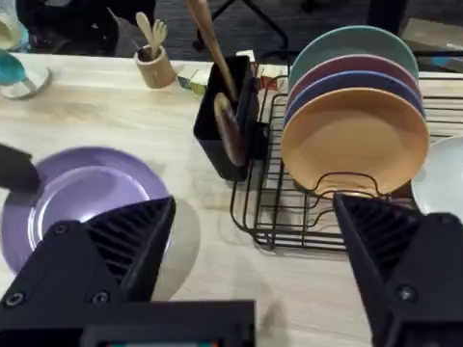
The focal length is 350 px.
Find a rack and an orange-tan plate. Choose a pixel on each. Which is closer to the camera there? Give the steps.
Rack: at (286, 217), depth ≈ 49.7 cm
Orange-tan plate: at (355, 131), depth ≈ 44.2 cm
Compare the depths: 44.2 < 49.7
Closer to the camera: orange-tan plate
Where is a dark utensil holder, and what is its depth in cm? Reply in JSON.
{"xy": [237, 66], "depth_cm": 51.7}
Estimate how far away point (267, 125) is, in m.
0.555
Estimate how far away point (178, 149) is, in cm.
59.0
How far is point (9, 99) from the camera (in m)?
0.714
